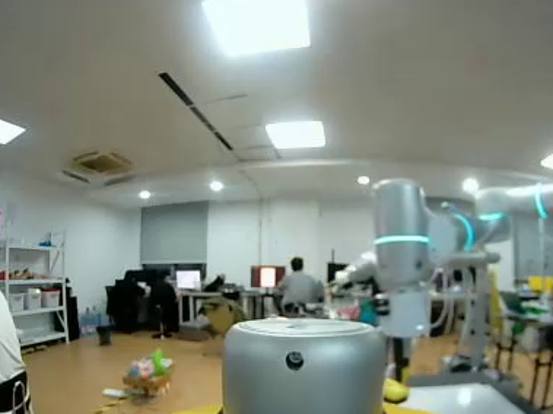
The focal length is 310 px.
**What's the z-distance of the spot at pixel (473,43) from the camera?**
1.6 m.

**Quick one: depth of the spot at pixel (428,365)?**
2.7 m.

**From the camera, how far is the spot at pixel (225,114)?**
3.0 m.

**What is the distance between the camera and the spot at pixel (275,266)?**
5.0 m.

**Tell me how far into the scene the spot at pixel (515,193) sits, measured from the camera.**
0.7 m.

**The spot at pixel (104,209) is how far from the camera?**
5.1 m.

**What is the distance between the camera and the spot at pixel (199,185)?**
4.9 m.

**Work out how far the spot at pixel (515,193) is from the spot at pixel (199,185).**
4.6 m.

